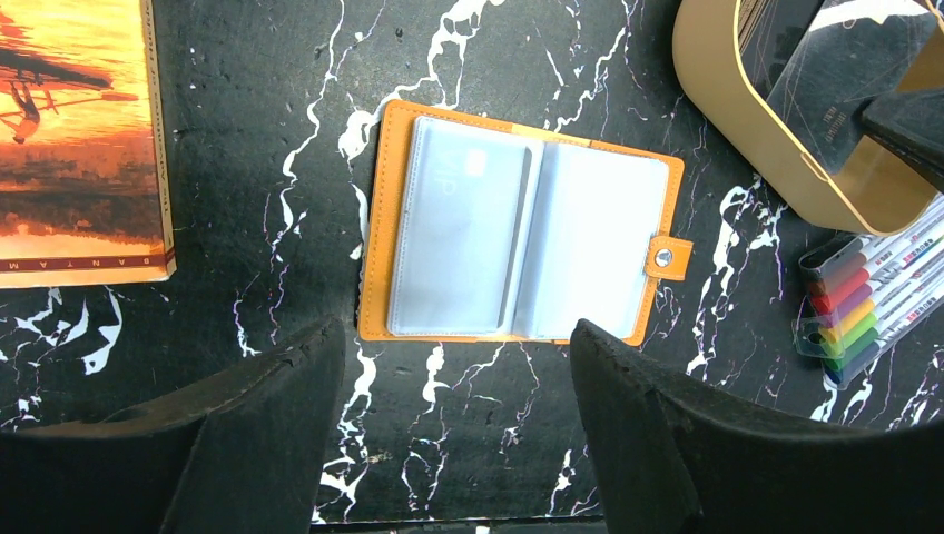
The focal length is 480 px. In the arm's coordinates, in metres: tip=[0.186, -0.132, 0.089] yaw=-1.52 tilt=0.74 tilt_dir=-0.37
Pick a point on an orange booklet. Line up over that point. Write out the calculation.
Orange booklet: at (77, 134)
Going straight down, the gripper lands at: (404, 283)
Offset right in the picture: about -0.108 m
Offset up in the picture: about 0.060 m
Picture right, in the arm's axes = (cos(yaw), sin(yaw)) = (cos(-1.52), sin(-1.52)) = (0.051, -0.999)
Picture up, in the arm's axes = (-sin(yaw), cos(yaw)) = (0.999, 0.051)
Move = offset right * picture right + offset up * picture up = -0.108 * (0.051, -0.999) + 0.060 * (0.999, 0.051) = (0.054, 0.111) m
Goal = tip + move = (0.186, -0.132) + (0.054, 0.111) = (0.240, -0.021) m
Length of the move = sqrt(0.054^2 + 0.111^2) = 0.123 m
Lined up before moving (within 0.02 m)? 0.123 >= 0.02, so no
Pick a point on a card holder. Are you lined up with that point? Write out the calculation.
Card holder: at (523, 234)
Going straight down, the gripper lands at: (404, 283)
Offset right in the picture: about 0.057 m
Offset up in the picture: about 0.019 m
Picture right, in the arm's axes = (cos(yaw), sin(yaw)) = (cos(-1.52), sin(-1.52)) = (0.051, -0.999)
Picture up, in the arm's axes = (-sin(yaw), cos(yaw)) = (0.999, 0.051)
Move = offset right * picture right + offset up * picture up = 0.057 * (0.051, -0.999) + 0.019 * (0.999, 0.051) = (0.022, -0.056) m
Goal = tip + move = (0.186, -0.132) + (0.022, -0.056) = (0.208, -0.188) m
Length of the move = sqrt(0.022^2 + (-0.056)^2) = 0.060 m
Lined up (within 0.02 m)? 0.060 >= 0.02, so no
